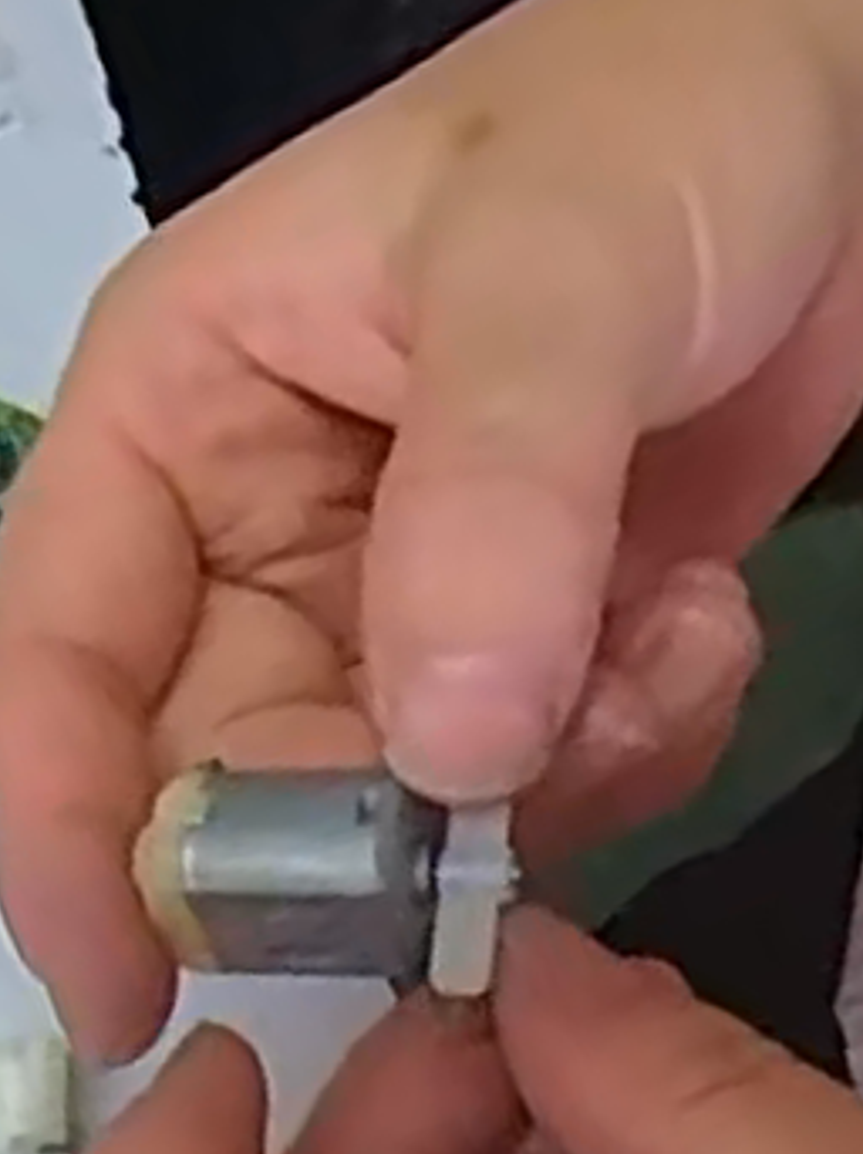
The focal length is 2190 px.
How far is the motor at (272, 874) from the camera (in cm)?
20.7
